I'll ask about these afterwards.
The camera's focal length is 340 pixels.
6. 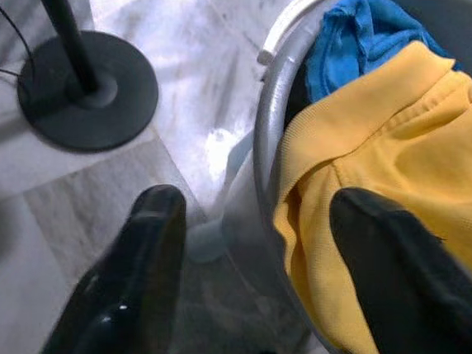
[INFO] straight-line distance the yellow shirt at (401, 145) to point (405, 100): 2.7 cm.
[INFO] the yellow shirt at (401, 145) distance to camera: 19.4 cm.
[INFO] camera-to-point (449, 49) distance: 27.9 cm.
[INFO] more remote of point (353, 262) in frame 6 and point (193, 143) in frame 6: Point (193, 143) in frame 6.
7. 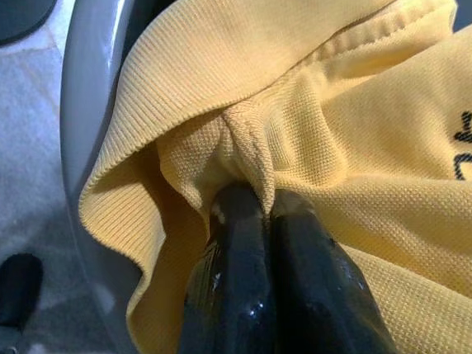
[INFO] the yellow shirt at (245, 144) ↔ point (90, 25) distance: 5.8 cm.
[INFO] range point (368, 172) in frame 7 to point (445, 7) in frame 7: 6.2 cm.
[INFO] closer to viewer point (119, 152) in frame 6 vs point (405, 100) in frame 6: Point (405, 100) in frame 6.
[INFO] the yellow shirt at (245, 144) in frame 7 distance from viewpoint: 8.4 cm.
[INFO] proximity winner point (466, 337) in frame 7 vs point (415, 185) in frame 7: Point (466, 337) in frame 7.
